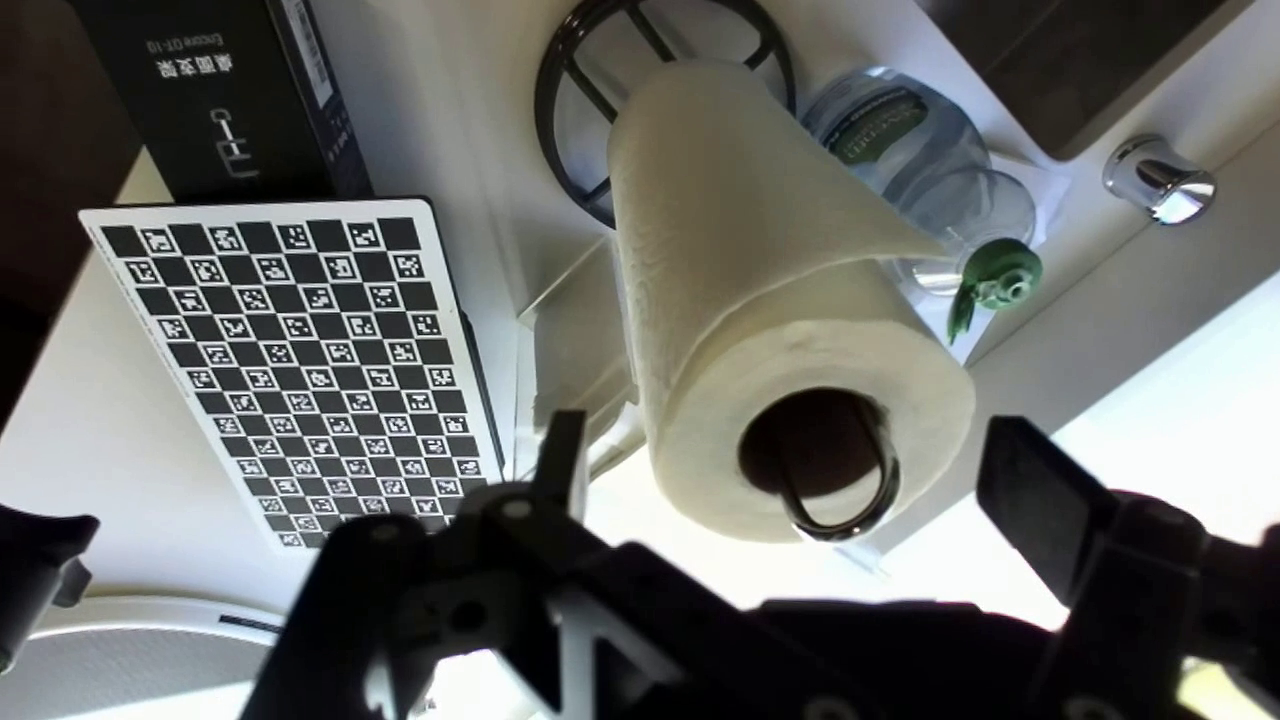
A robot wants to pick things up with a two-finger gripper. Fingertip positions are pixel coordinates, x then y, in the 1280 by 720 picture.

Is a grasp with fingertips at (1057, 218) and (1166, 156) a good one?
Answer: No

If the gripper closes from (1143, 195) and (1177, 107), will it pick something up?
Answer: No

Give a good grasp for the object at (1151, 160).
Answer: [[1124, 220], [1192, 141]]

